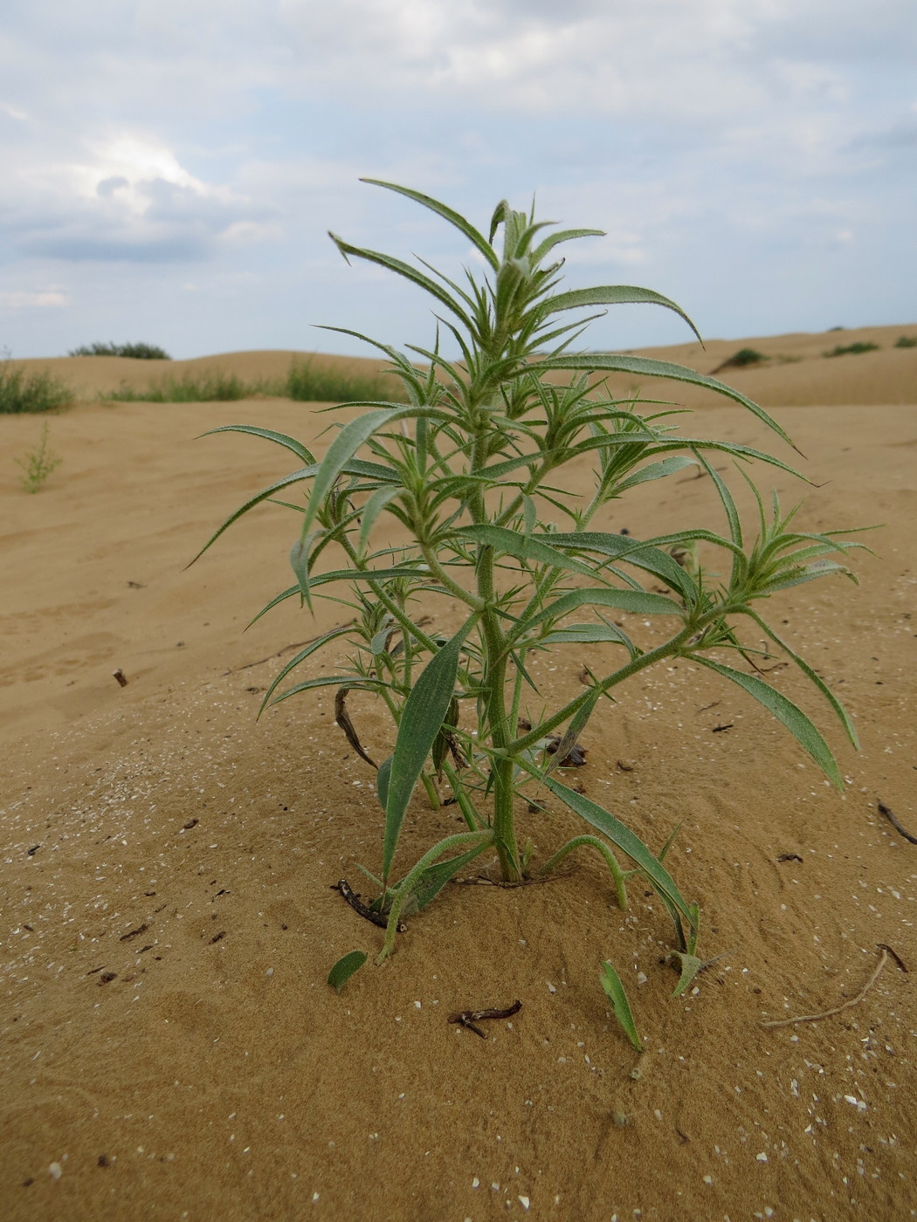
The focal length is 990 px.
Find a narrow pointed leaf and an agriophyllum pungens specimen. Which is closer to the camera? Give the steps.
Narrow pointed leaf: at (419, 736), depth ≈ 40.8 cm
Agriophyllum pungens specimen: at (519, 559), depth ≈ 45.6 cm
Comparison: 40.8 < 45.6
Closer: narrow pointed leaf
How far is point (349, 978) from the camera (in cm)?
49.6
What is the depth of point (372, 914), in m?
0.53
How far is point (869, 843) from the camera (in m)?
0.59
